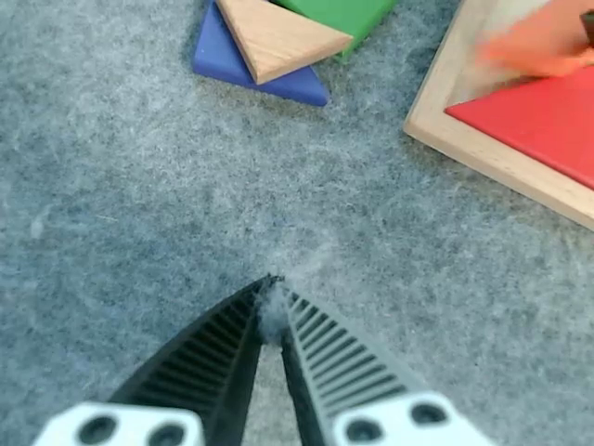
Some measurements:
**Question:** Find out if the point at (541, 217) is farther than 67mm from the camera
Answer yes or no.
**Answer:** Yes.

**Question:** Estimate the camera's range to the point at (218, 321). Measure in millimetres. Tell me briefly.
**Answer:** Roughly 108mm.

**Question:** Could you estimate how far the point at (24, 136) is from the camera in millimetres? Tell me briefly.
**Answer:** Roughly 139mm.

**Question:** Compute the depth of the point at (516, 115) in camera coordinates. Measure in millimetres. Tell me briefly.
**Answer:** Somewhere near 145mm.

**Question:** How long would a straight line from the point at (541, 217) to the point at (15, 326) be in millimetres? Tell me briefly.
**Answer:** About 180mm apart.

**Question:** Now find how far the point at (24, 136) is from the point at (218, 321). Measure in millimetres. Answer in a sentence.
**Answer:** The distance is about 93mm.

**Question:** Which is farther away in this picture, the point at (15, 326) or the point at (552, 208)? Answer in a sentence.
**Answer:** It's the point at (552, 208).

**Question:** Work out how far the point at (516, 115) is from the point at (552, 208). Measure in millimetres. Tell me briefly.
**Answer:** Roughly 36mm in a straight line.

